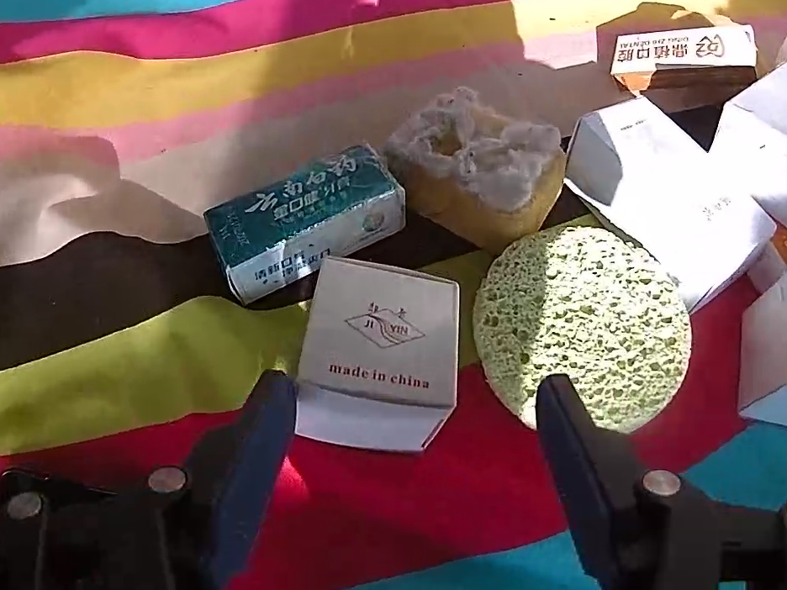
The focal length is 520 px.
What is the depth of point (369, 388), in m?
0.118
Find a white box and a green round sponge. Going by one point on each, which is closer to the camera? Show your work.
White box: pixel (377, 366), depth ≈ 12.2 cm
Green round sponge: pixel (578, 301), depth ≈ 16.5 cm
Compare the depths: 12.2 < 16.5
Closer to the camera: white box
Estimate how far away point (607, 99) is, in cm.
24.9
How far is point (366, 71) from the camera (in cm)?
25.9
